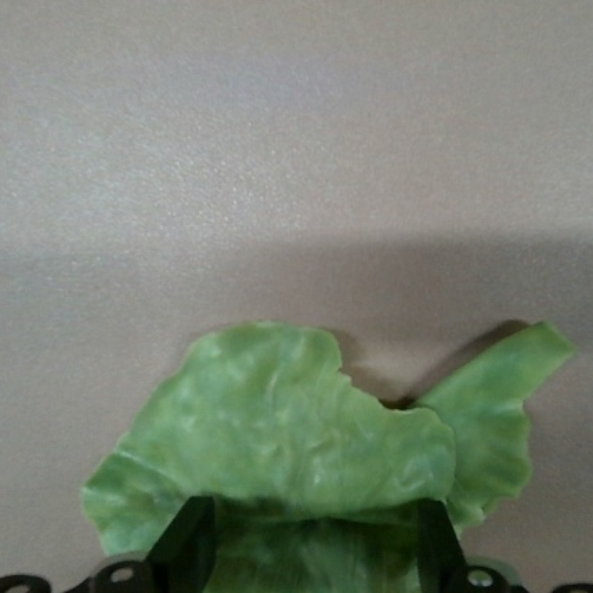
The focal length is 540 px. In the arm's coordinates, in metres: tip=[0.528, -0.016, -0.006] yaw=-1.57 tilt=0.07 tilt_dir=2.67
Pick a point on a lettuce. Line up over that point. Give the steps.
Lettuce: pixel (302, 484)
Going straight down, the gripper lands at: (314, 540)
Offset right in the picture ≈ -0.001 m
Offset up in the picture ≈ 0.026 m
Picture right, in the arm's axes = (cos(yaw), sin(yaw)) = (cos(-1.57), sin(-1.57)) = (0.001, -1.000)
Picture up, in the arm's axes = (-sin(yaw), cos(yaw)) = (1.000, 0.001)
Move = offset right · picture right + offset up · picture up = -0.001 · (0.001, -1.000) + 0.026 · (1.000, 0.001) = (0.026, 0.001) m
Goal = tip + move = (0.528, -0.016) + (0.026, 0.001) = (0.554, -0.015) m
Length of the move = √(0.026² + 0.001²) = 0.026 m
Lined up to begin with (within 0.02 m)? 0.026 ≥ 0.02, so no
